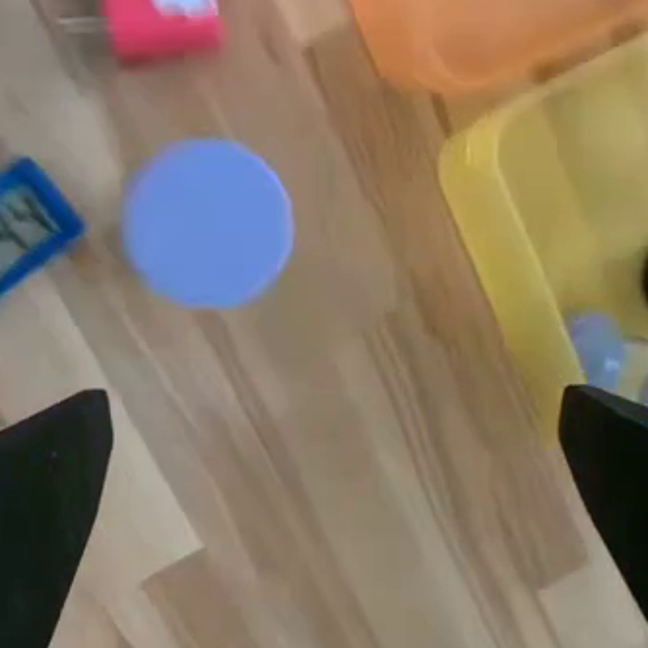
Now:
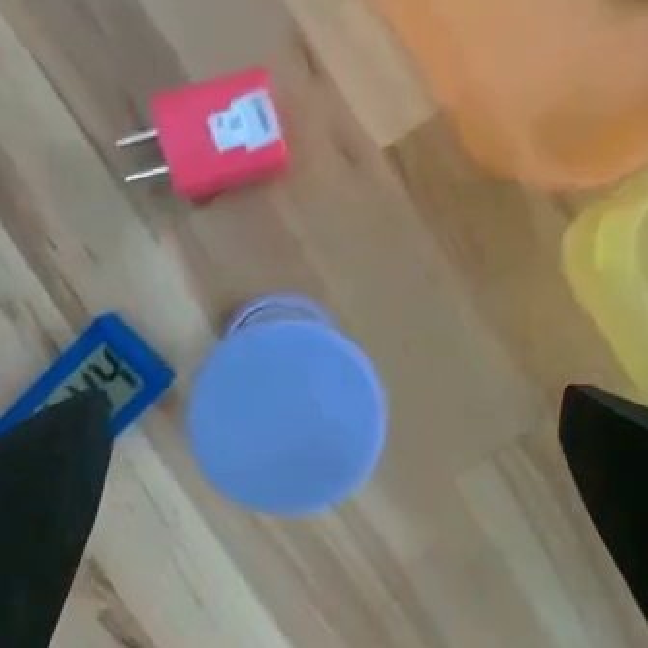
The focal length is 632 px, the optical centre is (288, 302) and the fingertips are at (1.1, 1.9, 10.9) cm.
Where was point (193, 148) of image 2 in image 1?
out of view
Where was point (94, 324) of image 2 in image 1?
[11, 166]
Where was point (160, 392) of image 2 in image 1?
[70, 239]
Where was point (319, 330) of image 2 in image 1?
[247, 151]
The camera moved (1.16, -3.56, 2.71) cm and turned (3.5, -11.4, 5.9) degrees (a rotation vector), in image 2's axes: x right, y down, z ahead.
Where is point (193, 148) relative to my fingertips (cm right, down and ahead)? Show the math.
Match in image 1: out of view, so can't triangulate
Depth by eye ≈ 19.8 cm
Right of the camera = (x − centre x) × depth ÷ focal length = (193 − 288) × 19.8 ÷ 632 = -3.0 cm
Down from the camera = (y − centre y) × depth ÷ focal length = (148 − 302) × 19.8 ÷ 632 = -4.8 cm
Offset = (right, down, depth) − fingertips = (-3.0, -4.8, 19.8) − (1.1, 1.9, 10.9) = (-4.1, -6.7, 8.9) cm
Between the fingers? no
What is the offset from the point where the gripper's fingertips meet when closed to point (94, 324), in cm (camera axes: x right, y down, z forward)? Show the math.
Match in image 1: (11, 166)
Lens distortion: small
With the camera's turn undone = (11, 166) rotated by (-3.5, 11.4, -5.9) degrees = (143, 234)
Parallax in y = 234 − 324 = -90 px
Pixels from centre = 234 − 302 = -68 px
Depth = (focal length × move down − pixels from centre × move ahead) ÷ parallax = (632 × (-3.56) − (-68) × 2.71) ÷ (-90) = (-2249.92 − (-184.28)) ÷ (-90) = -2065.64 ÷ (-90) = 23.0 cm
Right of the camera = (x − centre x) × depth ÷ focal length = (94 − 288) × 23.0 ÷ 632 = -7.1 cm
Down from the camera = (y − centre y) × depth ÷ focal length = (324 − 302) × 23.0 ÷ 632 = 0.8 cm
Offset = (right, down, depth) − fingertips = (-7.1, 0.8, 23.0) − (1.1, 1.9, 10.9) = (-8.2, -1.1, 12.1) cm
Between the fingers? no
